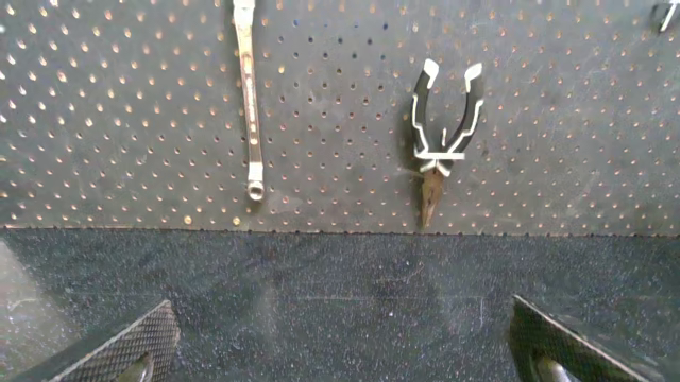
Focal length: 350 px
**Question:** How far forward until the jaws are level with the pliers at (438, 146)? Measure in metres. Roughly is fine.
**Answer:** 0.26 metres or so.

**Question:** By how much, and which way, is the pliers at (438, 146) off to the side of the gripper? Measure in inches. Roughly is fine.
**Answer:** I'd say 3 inches right.

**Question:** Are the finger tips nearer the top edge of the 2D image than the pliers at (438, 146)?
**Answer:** No.

